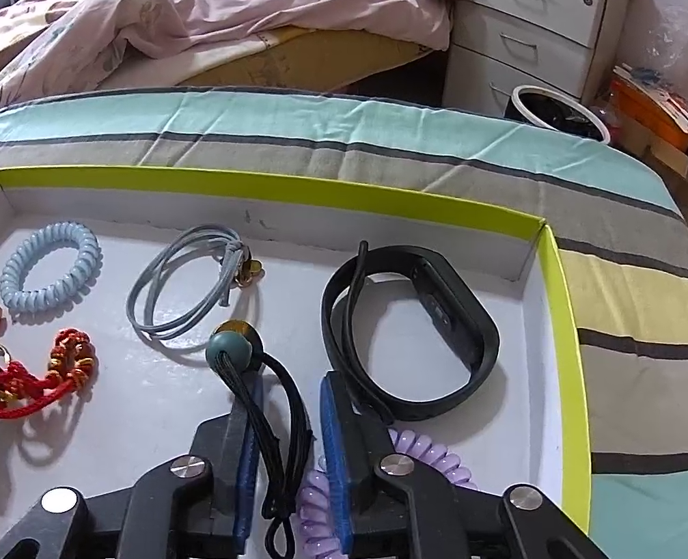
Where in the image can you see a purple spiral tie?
[322, 530]

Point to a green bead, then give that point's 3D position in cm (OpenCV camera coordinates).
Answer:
(236, 351), at (-3.2, 2.2, 12.1)

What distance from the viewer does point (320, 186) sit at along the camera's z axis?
0.158 meters

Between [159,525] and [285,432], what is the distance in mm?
70

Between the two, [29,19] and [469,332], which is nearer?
[469,332]

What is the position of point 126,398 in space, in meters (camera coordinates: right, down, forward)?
(-0.075, 0.042, 0.128)

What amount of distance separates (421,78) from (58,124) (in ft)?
3.746

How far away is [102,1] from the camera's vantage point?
1.487 feet

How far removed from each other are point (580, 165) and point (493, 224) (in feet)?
0.417

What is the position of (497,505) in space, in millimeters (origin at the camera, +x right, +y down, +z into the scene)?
(33, 45, 72)

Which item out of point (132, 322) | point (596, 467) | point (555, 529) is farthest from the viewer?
point (132, 322)

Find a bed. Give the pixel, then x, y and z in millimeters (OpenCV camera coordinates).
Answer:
[155, 20], at (-298, -434, 551)

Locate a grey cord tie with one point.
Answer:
[189,287]

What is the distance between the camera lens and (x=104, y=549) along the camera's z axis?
0.058 metres

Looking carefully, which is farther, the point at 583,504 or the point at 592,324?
the point at 592,324

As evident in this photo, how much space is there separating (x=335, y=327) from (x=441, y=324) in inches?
1.58

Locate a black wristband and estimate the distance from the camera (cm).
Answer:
(411, 328), 15.4 cm

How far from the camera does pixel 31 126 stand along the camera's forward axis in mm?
253

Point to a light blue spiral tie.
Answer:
(52, 270)

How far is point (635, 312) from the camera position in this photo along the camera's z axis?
16.1cm

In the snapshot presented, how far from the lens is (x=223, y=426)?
0.305 ft

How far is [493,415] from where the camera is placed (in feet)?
0.436

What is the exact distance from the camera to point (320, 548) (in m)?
0.099
